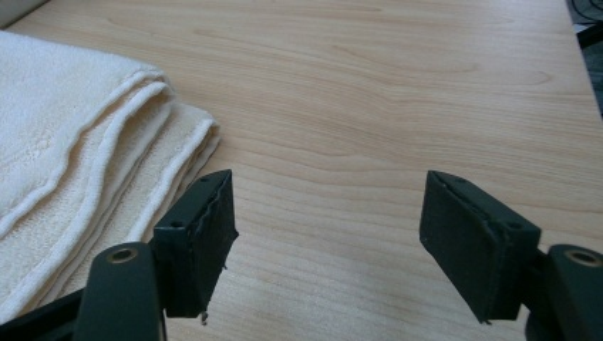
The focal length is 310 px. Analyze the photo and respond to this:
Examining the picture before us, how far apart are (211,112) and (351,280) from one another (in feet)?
0.43

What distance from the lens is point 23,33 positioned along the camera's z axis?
0.27 m

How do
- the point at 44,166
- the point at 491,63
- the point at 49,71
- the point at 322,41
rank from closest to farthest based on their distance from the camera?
the point at 44,166, the point at 49,71, the point at 491,63, the point at 322,41

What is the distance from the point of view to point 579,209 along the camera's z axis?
0.14 m

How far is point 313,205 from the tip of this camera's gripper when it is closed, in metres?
0.04

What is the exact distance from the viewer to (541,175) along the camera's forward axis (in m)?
0.15

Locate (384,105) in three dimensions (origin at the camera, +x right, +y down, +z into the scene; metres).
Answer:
(0.050, -0.039, 0.186)

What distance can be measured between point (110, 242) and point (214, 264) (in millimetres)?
77

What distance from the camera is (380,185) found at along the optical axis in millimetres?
154

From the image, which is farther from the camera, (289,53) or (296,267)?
(289,53)

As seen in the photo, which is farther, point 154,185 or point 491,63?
point 491,63

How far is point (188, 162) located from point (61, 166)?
50 millimetres

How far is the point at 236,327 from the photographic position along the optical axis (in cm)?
12.0

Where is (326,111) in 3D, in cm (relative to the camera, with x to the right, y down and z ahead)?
(1.5, -3.5, 18.7)

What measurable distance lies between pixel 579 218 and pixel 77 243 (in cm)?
21.2

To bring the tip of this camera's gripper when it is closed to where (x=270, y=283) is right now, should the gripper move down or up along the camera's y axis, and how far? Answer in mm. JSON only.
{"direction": "down", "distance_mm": 41}

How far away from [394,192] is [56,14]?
34.1 centimetres

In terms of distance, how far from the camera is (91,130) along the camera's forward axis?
0.13 m

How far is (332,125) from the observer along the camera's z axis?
0.18m

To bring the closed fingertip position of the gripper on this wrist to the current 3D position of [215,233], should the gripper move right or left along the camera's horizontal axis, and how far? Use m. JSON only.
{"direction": "left", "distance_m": 0.031}

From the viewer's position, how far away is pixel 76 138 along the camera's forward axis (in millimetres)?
124

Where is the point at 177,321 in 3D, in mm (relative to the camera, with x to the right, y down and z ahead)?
(-48, 59, 119)

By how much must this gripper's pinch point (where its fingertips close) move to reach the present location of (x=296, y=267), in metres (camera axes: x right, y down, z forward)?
(-0.011, 0.035, 0.020)

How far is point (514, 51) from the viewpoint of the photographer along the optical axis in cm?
20.7

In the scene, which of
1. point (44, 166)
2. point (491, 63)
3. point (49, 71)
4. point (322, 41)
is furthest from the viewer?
point (322, 41)

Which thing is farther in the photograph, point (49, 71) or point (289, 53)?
point (289, 53)
